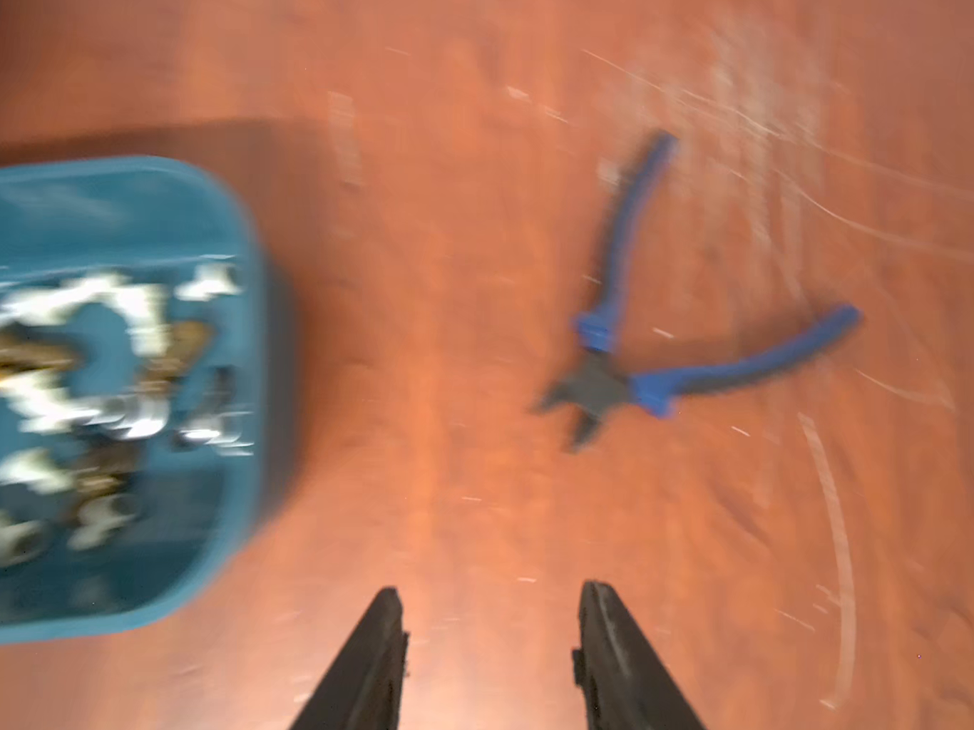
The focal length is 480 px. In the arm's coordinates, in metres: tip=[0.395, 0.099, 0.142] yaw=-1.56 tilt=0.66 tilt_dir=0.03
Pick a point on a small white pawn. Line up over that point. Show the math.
Small white pawn: at (30, 468)
Spot straight below the gripper: (507, 522)
Offset right in the picture ≈ -0.228 m
Offset up in the picture ≈ 0.020 m
Picture right, in the arm's axes = (cos(yaw), sin(yaw)) = (cos(-1.56), sin(-1.56)) = (0.011, -1.000)
Picture up, in the arm's axes = (-sin(yaw), cos(yaw)) = (1.000, 0.011)
Move = offset right × picture right + offset up × picture up = -0.228 × (0.011, -1.000) + 0.020 × (1.000, 0.011) = (0.017, 0.228) m
Goal = tip + move = (0.395, 0.099) + (0.017, 0.228) = (0.412, 0.327) m
Distance to move = √(0.017² + 0.228²) = 0.229 m
Lined up already (within 0.02 m)? 0.229 ≥ 0.02, so no
